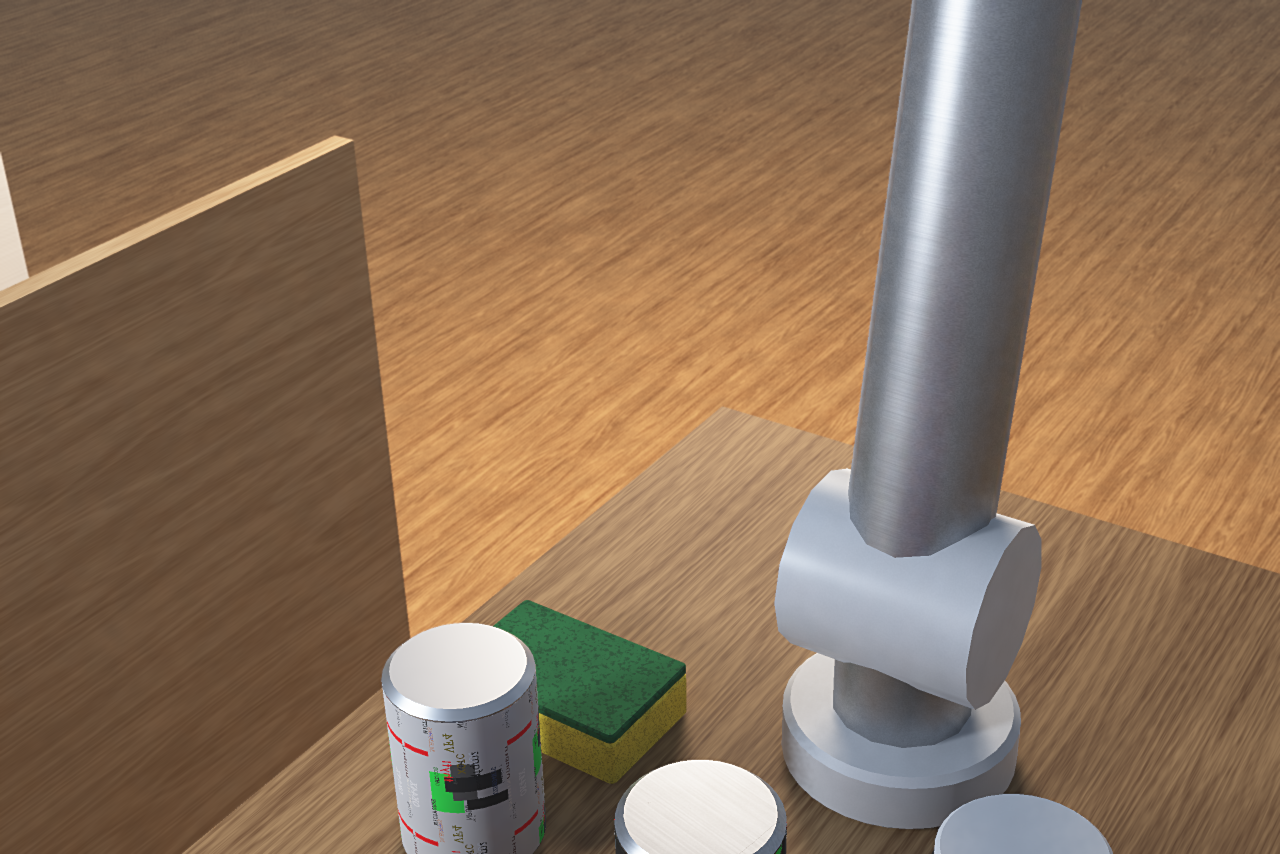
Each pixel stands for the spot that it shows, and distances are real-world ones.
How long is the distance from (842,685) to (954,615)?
9.9 cm

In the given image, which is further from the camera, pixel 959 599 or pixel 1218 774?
pixel 1218 774

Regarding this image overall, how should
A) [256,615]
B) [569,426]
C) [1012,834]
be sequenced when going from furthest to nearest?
1. [569,426]
2. [256,615]
3. [1012,834]

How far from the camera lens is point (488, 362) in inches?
118.13

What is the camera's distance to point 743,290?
10.573ft

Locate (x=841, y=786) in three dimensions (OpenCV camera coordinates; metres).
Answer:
(0.103, 0.183, 0.872)

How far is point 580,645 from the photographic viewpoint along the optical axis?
0.958m

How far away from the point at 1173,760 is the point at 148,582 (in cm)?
76.4

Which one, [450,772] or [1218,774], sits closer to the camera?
[450,772]

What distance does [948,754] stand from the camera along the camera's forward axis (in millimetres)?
873

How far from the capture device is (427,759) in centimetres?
81.1

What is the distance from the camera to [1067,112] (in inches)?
157.10

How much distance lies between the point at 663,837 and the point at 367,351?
800 mm

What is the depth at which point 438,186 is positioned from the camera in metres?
3.694

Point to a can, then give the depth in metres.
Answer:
(465,742), 0.802 metres

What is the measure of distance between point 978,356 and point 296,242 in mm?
704

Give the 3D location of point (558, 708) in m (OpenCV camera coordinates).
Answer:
(-0.043, 0.150, 0.912)

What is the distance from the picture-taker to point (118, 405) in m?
1.227
